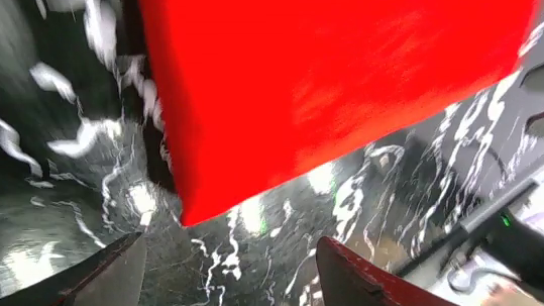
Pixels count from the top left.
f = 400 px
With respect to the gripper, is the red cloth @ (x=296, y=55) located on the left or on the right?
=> right
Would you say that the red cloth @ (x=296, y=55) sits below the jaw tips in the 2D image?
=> no
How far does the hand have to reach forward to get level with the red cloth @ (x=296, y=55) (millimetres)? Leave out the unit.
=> 41
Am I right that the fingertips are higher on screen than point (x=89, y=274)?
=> yes
